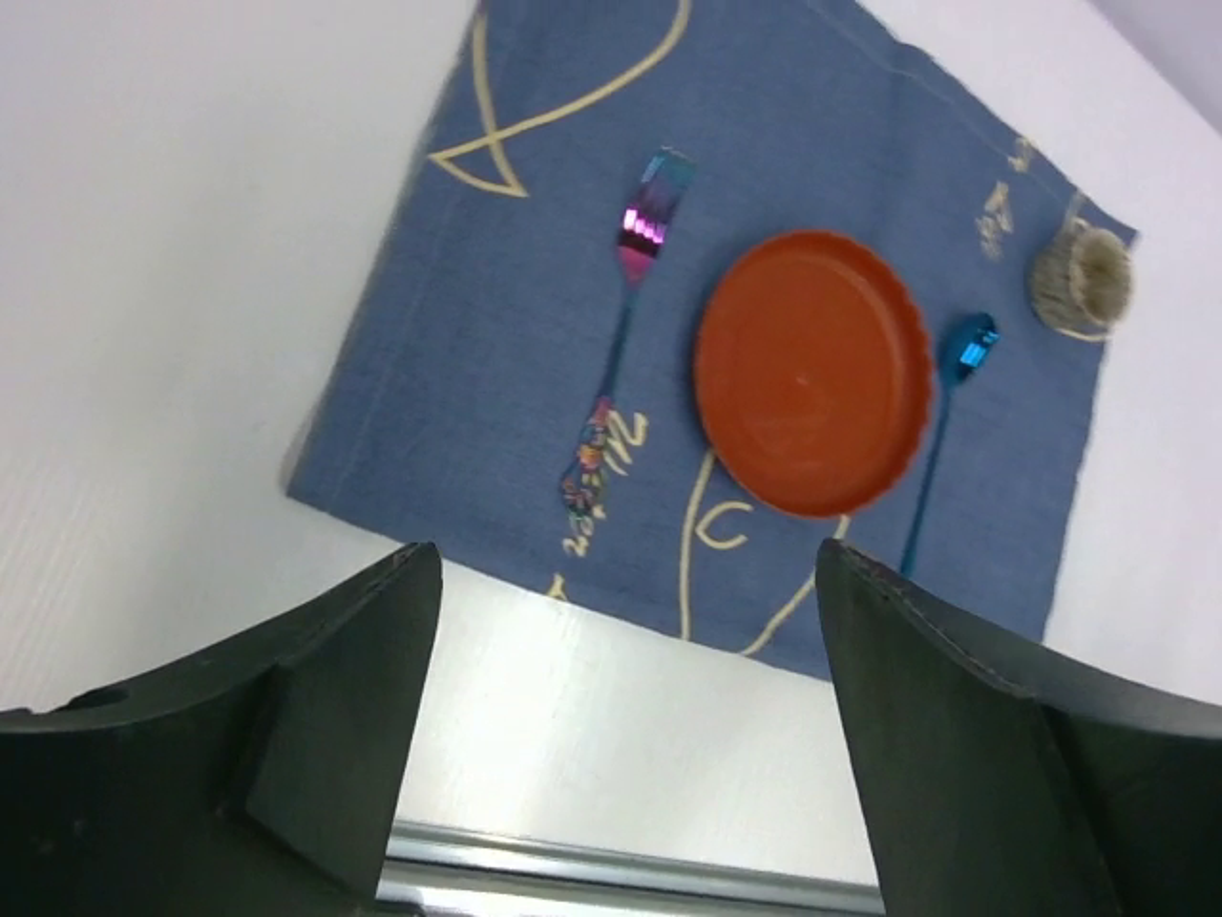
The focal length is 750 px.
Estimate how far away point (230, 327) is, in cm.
32.9
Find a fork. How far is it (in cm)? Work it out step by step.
Pixel: (669, 172)
Endpoints: (569, 510), (671, 150)
Apparent span = √((671 - 569)² + (510 - 150)²) = 374 px
True span ≈ 21.0 cm
Distance = focal length × true span / apparent span = 750 × 21.0 / 374 = 42.1 cm
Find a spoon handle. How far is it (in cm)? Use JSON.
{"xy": [944, 409], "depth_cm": 51.9}
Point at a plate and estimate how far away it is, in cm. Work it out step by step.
Pixel: (812, 344)
Endpoints: (814, 232), (814, 516)
Apparent span = 516 - 232 = 284 px
True span ≈ 17.3 cm
Distance = focal length × true span / apparent span = 750 × 17.3 / 284 = 45.7 cm
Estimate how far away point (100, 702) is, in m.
0.070
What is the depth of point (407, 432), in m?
0.360
